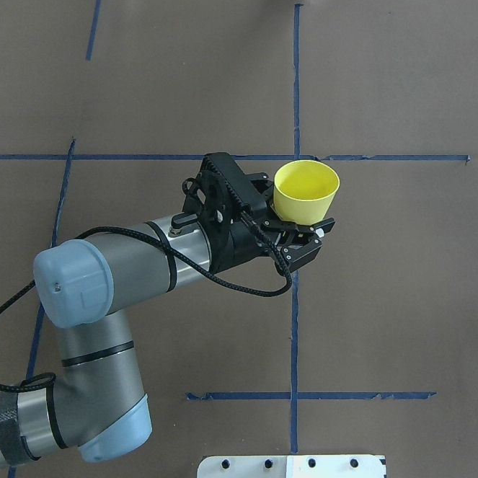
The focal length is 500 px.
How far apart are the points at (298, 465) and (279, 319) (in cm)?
21.0
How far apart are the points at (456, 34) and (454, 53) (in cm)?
4.5
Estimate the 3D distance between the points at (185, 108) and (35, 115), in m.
0.28
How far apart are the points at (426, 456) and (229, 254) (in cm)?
44.4
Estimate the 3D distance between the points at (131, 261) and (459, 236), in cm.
57.0
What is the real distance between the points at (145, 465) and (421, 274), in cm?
50.2
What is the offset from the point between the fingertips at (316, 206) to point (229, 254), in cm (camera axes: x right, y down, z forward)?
-9.4, 5.3, -11.9
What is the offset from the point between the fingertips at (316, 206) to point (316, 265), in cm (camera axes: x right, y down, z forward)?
0.3, 9.3, 17.4
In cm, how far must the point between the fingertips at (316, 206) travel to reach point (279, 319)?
23.1
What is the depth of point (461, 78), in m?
0.97
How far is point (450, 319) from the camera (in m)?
0.80
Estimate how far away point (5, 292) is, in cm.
80.6
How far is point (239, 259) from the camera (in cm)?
55.1
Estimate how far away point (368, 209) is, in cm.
86.3
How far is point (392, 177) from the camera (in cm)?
88.9
